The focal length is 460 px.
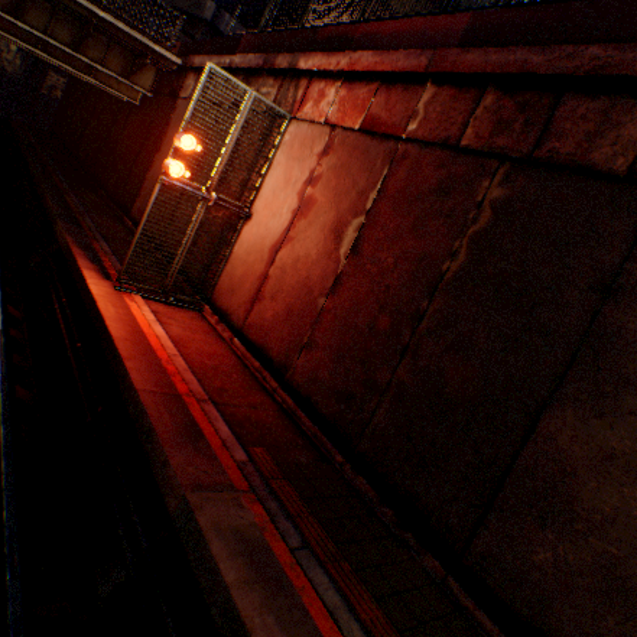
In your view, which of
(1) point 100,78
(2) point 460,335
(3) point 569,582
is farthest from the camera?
(1) point 100,78

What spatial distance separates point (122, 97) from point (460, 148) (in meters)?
17.6

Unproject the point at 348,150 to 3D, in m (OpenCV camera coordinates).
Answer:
(0.58, -3.15, 8.45)

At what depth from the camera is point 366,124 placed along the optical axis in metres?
8.19

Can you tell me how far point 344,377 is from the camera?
23.9 feet

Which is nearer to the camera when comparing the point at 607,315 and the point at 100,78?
the point at 607,315

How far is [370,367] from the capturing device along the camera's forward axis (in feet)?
22.8

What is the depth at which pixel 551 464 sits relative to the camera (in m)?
4.81

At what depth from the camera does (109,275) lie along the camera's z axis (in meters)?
10.3

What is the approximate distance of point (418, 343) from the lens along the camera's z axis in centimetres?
638

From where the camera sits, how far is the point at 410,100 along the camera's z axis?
746cm

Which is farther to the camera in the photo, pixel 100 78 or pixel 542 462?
pixel 100 78

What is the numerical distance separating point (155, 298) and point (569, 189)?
26.8 feet

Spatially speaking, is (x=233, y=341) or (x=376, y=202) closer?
(x=376, y=202)

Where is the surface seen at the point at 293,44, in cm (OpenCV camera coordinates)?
(-62, -700, 1135)

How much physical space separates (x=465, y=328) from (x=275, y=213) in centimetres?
549

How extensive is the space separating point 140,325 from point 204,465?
3.87 m

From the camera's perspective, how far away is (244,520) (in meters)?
4.86

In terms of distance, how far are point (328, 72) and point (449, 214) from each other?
4.96 metres

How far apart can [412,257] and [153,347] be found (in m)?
4.46

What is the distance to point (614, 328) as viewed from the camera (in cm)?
461

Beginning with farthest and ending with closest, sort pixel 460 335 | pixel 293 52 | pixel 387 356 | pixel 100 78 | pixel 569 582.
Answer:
pixel 100 78 > pixel 293 52 > pixel 387 356 > pixel 460 335 > pixel 569 582

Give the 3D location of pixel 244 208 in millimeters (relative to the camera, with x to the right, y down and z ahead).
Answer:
(-1678, -2549, 10554)
